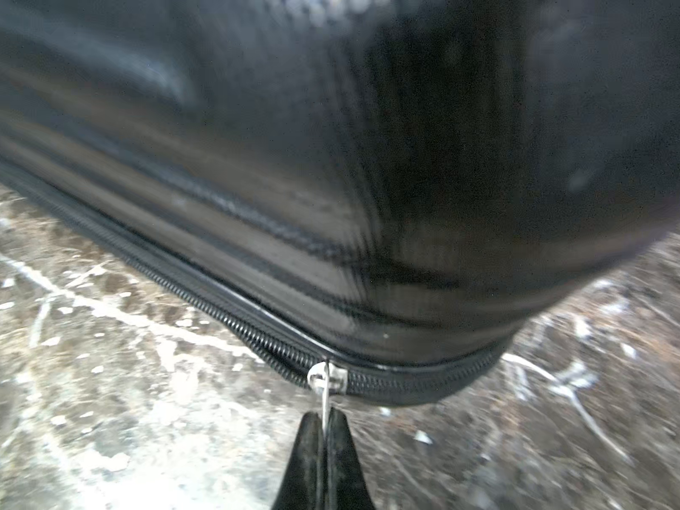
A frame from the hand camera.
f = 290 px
Depth to the point at (599, 427), please. [meters] 0.197 metres
Estimate the distance between the camera and the point at (44, 290). [meters] 0.213 metres
From this vantage point, how far off is the point at (628, 319) in meters? 0.233 metres
Which is closer to where the photo was taken from, the point at (40, 252) or the point at (218, 427)? The point at (218, 427)
How far from the camera would you say the point at (71, 307) is in meters? 0.208 metres
How far does the camera sit from the point at (75, 298) in meters? 0.211 metres
